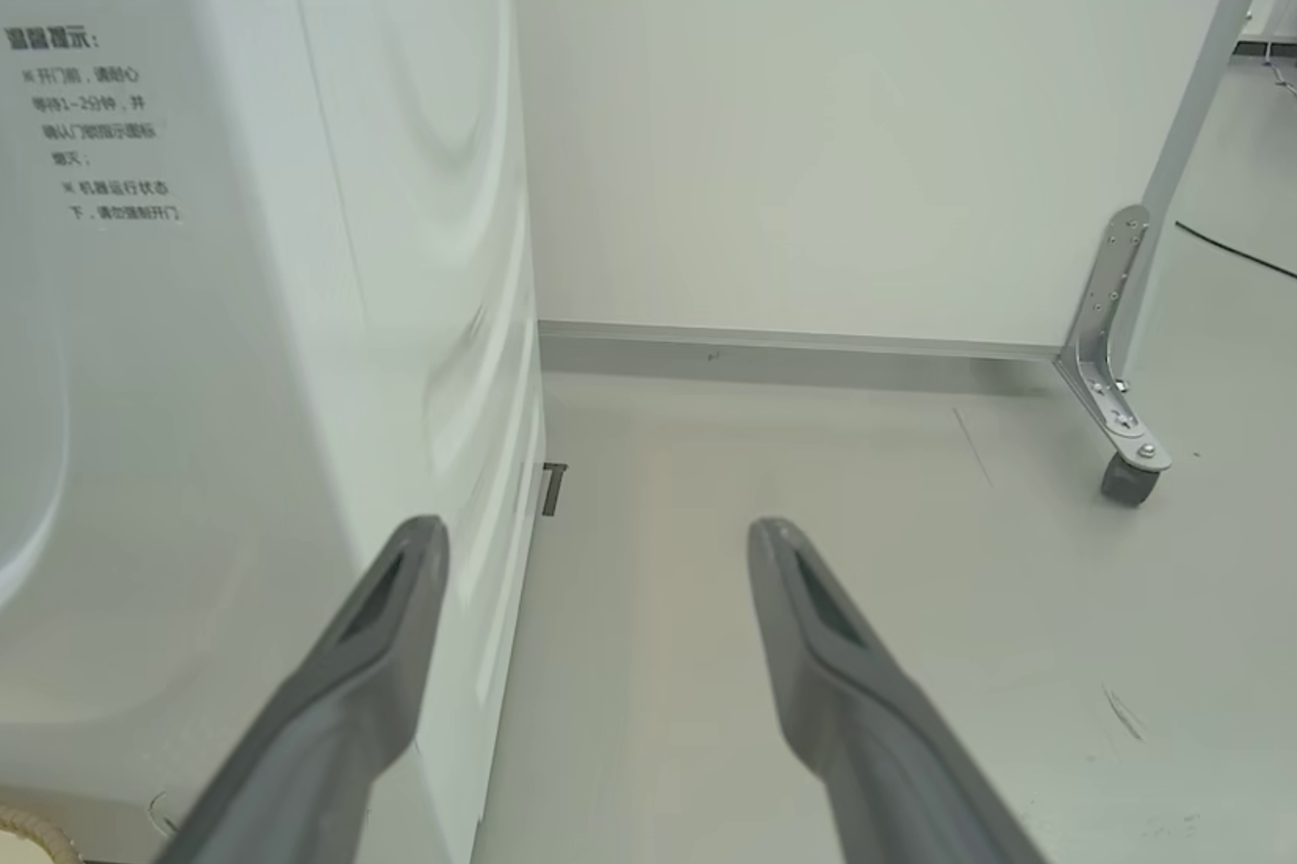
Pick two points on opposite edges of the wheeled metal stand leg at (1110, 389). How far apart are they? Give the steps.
Physical span ≈ 23.8 cm
Edges: (1098, 248), (1121, 501)
Span in the image = √((1121 − 1098)² + (501 − 248)²) = 254 px
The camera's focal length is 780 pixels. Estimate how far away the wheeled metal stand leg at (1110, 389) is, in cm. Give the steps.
Depth = focal length × physical span ÷ span in the image = 780 × 23.8 ÷ 254 = 73.1 cm
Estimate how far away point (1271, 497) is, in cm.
70.1
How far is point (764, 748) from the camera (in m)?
0.52
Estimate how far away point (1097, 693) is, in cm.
54.6
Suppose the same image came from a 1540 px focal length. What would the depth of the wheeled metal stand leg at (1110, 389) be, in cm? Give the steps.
Depth = focal length × physical span ÷ span in the image = 1540 × 23.8 ÷ 254 = 144.3 cm
